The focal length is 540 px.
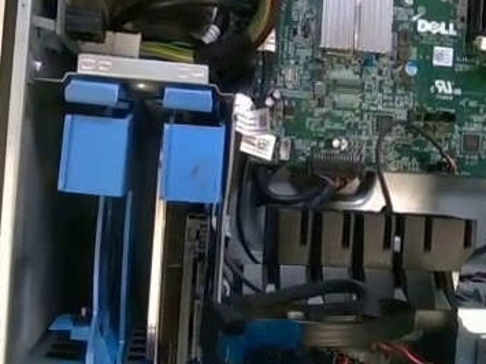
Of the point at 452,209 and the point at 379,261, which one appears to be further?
the point at 452,209

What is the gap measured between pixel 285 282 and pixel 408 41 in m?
0.174

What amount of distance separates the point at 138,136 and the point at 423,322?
0.157m

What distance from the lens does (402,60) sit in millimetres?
327

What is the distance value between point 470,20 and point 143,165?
0.778 ft

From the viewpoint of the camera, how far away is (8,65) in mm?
160

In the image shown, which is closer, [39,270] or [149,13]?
[39,270]

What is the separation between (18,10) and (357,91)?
216 millimetres

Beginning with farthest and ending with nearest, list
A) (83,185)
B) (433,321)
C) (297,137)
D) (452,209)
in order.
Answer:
(452,209), (297,137), (433,321), (83,185)

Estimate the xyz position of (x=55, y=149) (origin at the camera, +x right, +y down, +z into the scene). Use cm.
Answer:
(-6.8, -1.2, 19.4)

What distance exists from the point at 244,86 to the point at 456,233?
12.4cm

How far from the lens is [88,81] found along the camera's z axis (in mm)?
178

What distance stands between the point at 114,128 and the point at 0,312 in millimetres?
66

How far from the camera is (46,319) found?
0.728 feet

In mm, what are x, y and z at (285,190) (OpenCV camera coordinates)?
(25, 5, 323)

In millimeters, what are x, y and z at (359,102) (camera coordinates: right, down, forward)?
(71, -48, 326)

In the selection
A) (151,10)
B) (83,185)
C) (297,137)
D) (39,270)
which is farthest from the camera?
(297,137)

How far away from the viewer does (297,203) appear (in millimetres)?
310

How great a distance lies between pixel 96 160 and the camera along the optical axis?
0.582 ft

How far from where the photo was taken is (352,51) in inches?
12.47

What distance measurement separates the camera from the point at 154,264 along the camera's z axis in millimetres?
188

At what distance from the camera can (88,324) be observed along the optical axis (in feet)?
0.690

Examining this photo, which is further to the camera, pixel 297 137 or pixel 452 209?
pixel 452 209
